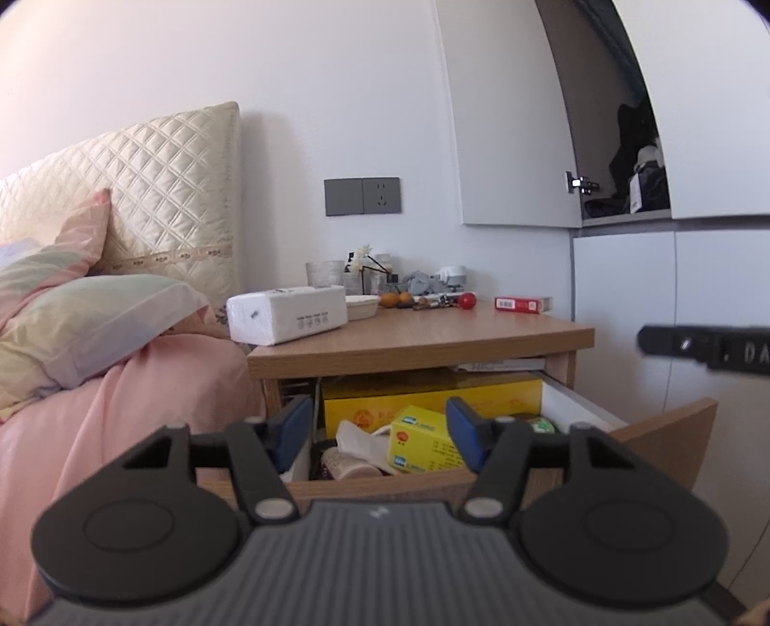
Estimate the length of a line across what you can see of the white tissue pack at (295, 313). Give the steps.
Physical size: about 15.6 cm
Edges: (228, 323), (346, 307)
Size in the image = sqrt((346 - 228)^2 + (323 - 307)^2) = 119 px
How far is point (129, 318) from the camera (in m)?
0.355
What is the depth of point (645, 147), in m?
0.668
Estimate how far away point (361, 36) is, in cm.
70.3
